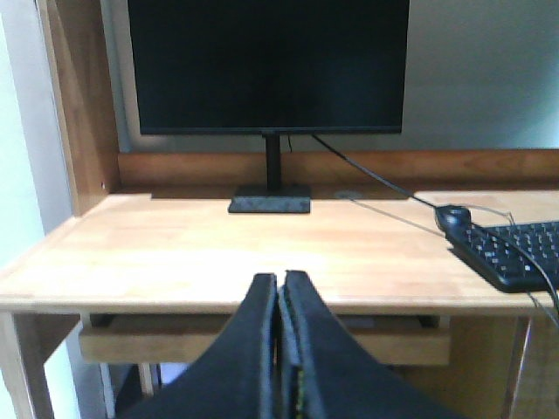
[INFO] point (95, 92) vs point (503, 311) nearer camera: Point (503, 311).
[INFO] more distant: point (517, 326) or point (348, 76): Point (348, 76).
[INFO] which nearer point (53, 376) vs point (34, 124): Point (34, 124).
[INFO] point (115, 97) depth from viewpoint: 1.032 metres.
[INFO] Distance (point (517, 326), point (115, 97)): 0.935 metres.
